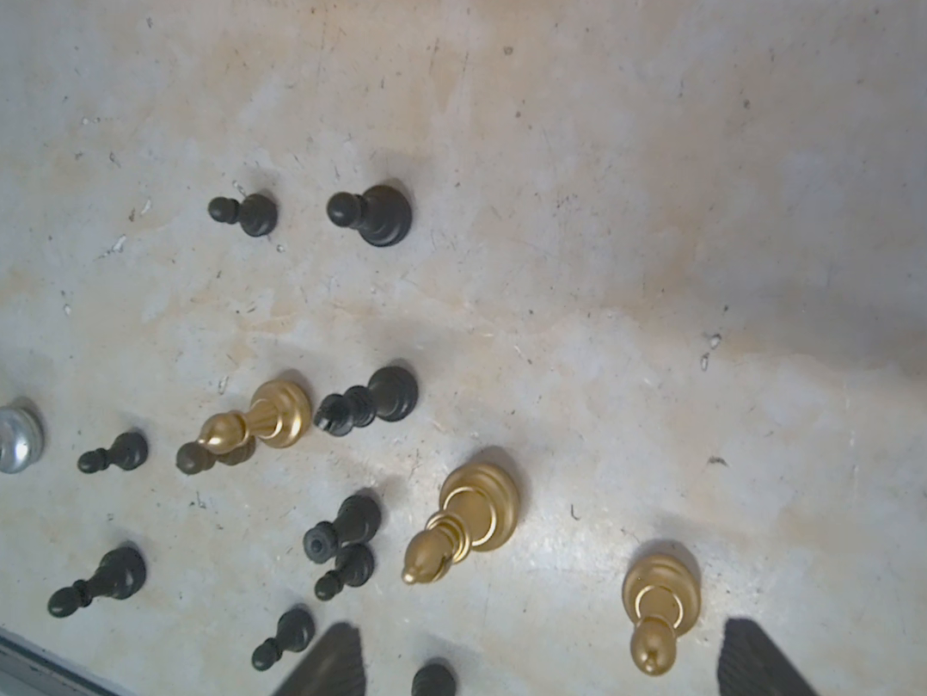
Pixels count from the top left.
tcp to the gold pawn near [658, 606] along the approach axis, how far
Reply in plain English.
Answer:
Ignoring sideways offset, the gold pawn near [658, 606] is ahead of the fingertips along the gripper's pointing direction by 0.060 meters.
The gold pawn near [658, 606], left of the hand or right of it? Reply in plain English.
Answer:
The side of the gripper that the gold pawn near [658, 606] is on is the right.
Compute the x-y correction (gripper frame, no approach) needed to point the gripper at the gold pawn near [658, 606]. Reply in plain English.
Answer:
In the gripper's frame, pointing the fingers straight at the gold pawn near [658, 606] calls for a shift of 0.035 meters to the right and 0.076 meters down.
